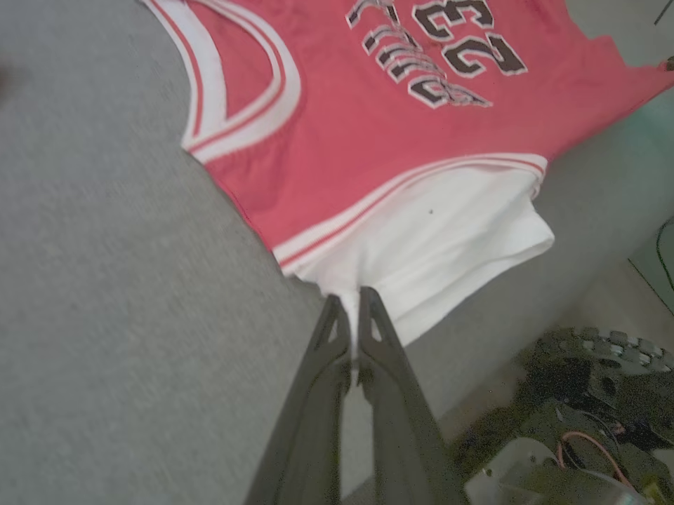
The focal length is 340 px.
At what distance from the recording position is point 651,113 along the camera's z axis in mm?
357

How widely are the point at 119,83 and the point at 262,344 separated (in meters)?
0.174

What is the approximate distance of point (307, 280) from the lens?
0.619 ft

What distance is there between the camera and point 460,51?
0.287m

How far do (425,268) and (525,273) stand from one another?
0.150m

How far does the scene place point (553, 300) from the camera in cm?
24.3

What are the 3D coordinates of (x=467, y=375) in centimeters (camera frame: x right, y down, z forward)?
(8.2, 7.8, 20.8)

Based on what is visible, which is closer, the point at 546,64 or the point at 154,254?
the point at 154,254

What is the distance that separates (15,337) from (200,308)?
0.078 m

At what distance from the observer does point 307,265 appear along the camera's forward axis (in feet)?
0.603

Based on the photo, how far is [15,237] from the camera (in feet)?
0.535

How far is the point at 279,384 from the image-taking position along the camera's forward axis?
17.3 centimetres

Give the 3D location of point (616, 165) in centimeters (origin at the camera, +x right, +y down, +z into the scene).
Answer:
(26.3, -8.2, 30.8)

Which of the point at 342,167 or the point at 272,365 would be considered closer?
the point at 272,365

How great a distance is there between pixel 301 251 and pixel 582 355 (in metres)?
0.492

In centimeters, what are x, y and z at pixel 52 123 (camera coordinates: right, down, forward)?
(-15.3, -7.0, 18.8)

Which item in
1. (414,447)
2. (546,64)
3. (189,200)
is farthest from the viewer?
(546,64)

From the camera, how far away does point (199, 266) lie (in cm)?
17.9

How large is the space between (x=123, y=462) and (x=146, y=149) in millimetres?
156

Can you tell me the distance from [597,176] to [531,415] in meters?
0.325

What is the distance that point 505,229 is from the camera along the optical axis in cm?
14.2

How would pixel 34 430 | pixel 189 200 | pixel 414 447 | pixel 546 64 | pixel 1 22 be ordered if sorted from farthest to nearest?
pixel 546 64 → pixel 1 22 → pixel 189 200 → pixel 34 430 → pixel 414 447

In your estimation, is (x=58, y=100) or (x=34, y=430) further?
(x=58, y=100)
